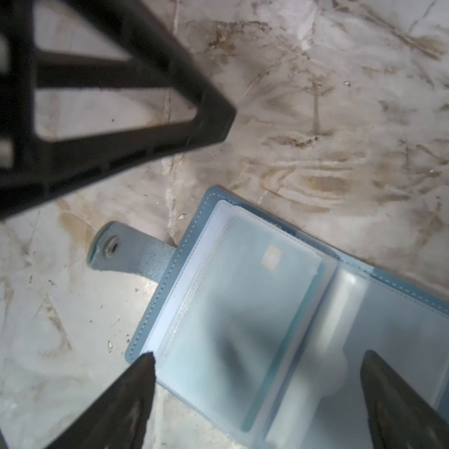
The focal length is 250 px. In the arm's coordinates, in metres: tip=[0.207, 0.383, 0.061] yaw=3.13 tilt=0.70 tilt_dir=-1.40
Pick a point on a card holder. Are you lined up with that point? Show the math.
Card holder: at (293, 311)
Spot straight below the gripper: (265, 344)
Gap right in the picture ≈ 0.014 m
Gap up in the picture ≈ 0.015 m
Picture right, in the arm's axes = (cos(yaw), sin(yaw)) = (cos(3.13), sin(3.13)) = (-1.000, 0.012)
Picture up, in the arm's axes = (-sin(yaw), cos(yaw)) = (-0.012, -1.000)
Move = gap right × picture right + gap up × picture up = 0.014 × (-1.000, 0.012) + 0.015 × (-0.012, -1.000) = (-0.014, -0.015) m
New position = tip + move = (0.207, 0.383) + (-0.014, -0.015) = (0.193, 0.368) m
Length of the move = √((-0.014)² + (-0.015)²) = 0.021 m
Lined up (within 0.02 m)? 0.021 ≥ 0.02, so no
